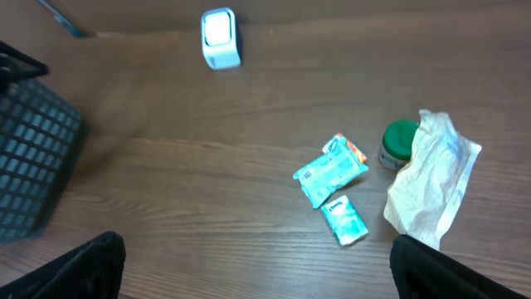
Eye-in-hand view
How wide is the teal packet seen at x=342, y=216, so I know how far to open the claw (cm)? I'd estimate 5.0 centimeters.
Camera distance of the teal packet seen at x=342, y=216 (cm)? It's 46.9 centimeters away.
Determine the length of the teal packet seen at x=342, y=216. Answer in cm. Best guess, 7.5 centimeters.
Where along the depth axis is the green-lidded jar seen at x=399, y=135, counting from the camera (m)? Approximately 0.443 meters.
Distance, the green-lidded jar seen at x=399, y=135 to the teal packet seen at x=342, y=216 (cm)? 16.6 centimeters
